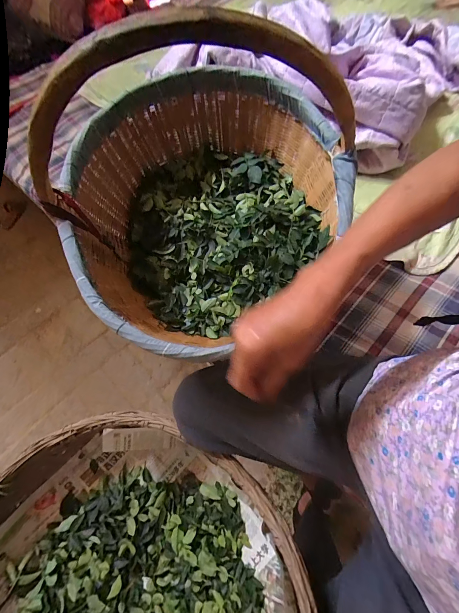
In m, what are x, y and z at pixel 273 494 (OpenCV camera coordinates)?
(0.147, 0.627, 0.969)

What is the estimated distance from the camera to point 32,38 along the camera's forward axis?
112.0 cm

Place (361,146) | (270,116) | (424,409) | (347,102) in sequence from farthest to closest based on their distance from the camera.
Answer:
(361,146), (270,116), (347,102), (424,409)

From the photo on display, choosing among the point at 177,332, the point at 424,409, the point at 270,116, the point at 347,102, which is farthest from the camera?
the point at 270,116

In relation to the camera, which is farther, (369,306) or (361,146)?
(361,146)

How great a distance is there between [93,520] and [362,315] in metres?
0.646

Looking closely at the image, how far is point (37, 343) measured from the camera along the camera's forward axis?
125.1cm

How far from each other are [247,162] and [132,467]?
666mm

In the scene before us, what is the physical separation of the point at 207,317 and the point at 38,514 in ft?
1.707

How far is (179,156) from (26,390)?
1.117 m

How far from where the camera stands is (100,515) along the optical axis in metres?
0.570

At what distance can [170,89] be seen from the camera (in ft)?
1.768

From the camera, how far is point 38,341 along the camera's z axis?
4.114ft

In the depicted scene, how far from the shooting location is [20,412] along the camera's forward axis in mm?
1146

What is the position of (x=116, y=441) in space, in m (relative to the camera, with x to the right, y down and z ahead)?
(-0.198, 0.236, 0.511)

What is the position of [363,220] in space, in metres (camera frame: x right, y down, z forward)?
(0.138, -0.088, 0.300)

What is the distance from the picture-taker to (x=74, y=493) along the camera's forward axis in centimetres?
60.4

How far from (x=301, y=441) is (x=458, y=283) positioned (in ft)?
1.422

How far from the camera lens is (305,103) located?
0.462 m

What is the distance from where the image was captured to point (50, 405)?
3.751 feet

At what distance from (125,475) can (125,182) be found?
592mm

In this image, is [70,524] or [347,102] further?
[70,524]
